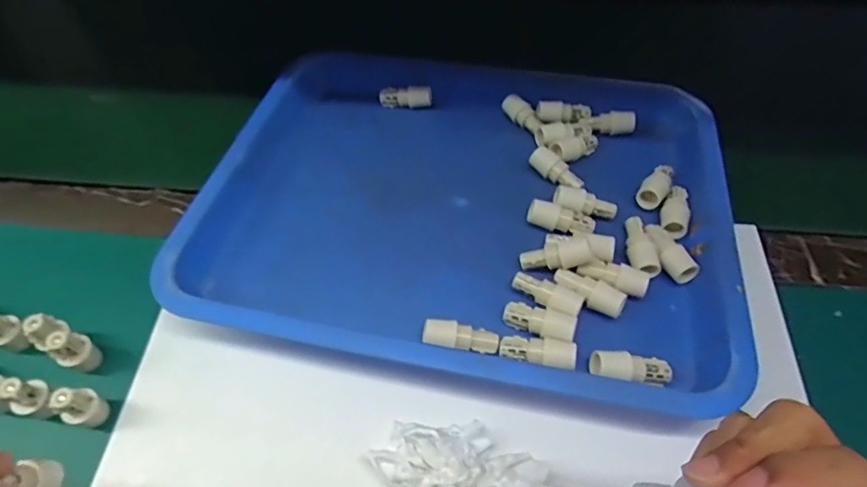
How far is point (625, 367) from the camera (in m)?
0.35
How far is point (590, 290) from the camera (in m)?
0.39
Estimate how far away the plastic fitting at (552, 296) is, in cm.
40.1
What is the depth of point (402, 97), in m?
0.55
